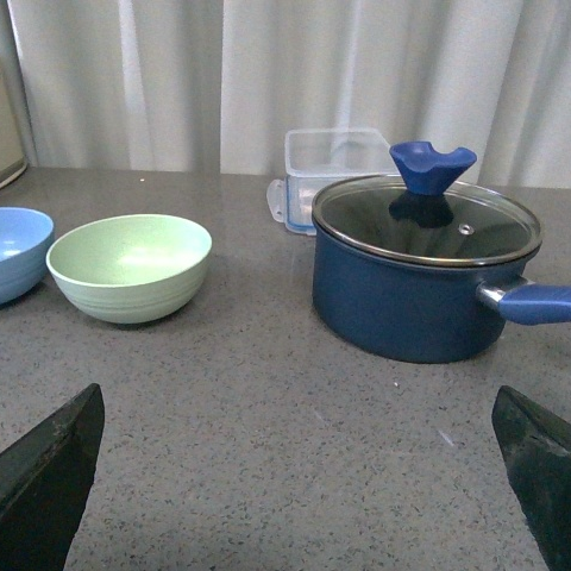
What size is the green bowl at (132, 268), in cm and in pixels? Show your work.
Physical size ≈ 12.2 cm
Edge pixels: (49, 268), (206, 268)
Apparent size = 206 - 49 = 157 px
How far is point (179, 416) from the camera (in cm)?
30.3
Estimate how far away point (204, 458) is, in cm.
27.4
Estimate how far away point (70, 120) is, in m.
0.722
